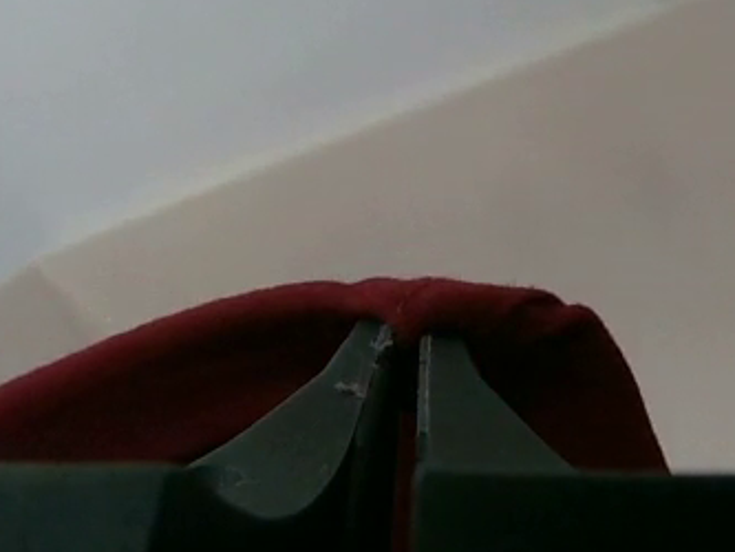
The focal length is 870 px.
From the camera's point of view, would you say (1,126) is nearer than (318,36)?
No

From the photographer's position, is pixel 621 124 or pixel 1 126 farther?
pixel 1 126

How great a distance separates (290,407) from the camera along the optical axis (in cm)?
10.0

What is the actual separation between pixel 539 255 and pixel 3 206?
26.40 inches

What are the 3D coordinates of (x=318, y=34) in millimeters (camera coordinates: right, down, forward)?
(-47, -237, 843)

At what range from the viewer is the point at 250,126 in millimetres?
921

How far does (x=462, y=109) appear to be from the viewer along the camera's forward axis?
76.5cm

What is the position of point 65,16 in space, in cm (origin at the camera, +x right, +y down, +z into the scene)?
(-31.9, -27.5, 92.7)

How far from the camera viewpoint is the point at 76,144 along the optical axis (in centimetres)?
101.1

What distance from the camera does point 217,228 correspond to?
3.089 ft

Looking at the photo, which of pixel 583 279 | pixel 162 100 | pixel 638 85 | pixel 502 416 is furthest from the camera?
pixel 162 100

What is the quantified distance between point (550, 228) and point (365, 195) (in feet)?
0.604

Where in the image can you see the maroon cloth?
(164, 378)

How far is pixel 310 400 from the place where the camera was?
0.329ft

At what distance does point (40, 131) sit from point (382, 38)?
43.9 cm

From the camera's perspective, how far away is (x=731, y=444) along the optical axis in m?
0.886

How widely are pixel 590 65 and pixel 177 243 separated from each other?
49.9 centimetres

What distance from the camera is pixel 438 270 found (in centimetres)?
87.7
